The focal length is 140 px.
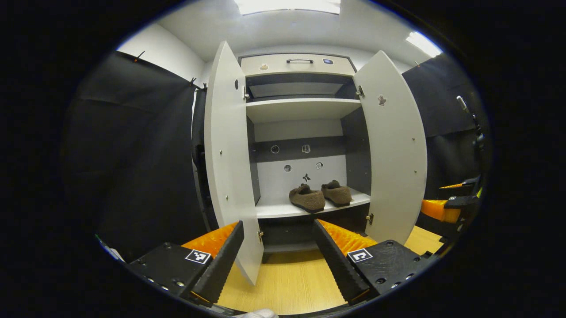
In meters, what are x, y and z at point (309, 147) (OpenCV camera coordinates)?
(0.137, -0.079, 0.701)

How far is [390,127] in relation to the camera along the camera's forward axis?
1.034 ft

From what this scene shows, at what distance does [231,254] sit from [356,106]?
63.3 centimetres

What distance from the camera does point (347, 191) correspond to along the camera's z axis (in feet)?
1.370

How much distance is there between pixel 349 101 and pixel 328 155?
340 mm

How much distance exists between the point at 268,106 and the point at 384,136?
414 mm

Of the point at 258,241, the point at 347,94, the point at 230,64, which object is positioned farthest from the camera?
the point at 347,94

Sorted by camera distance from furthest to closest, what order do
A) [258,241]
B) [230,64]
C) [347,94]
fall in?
1. [347,94]
2. [258,241]
3. [230,64]

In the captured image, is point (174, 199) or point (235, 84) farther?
point (174, 199)

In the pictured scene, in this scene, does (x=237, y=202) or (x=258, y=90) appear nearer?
(x=237, y=202)

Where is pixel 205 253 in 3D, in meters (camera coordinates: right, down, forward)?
(-0.051, 0.071, 0.065)

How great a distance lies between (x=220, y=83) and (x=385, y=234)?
2.177 ft

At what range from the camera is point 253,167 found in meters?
0.593

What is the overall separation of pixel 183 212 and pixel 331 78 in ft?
3.910

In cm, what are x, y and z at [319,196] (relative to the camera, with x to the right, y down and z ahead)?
(11.8, 12.7, 43.1)

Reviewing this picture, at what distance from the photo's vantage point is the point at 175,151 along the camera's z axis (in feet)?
2.345

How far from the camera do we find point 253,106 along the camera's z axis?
45.2 cm

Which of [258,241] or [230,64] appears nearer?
[230,64]

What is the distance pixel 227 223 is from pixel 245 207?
0.397 ft

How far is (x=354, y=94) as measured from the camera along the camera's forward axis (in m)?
0.473

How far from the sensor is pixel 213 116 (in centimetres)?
21.0

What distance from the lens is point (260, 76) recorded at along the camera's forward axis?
1.492ft

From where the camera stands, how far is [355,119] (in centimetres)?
53.6
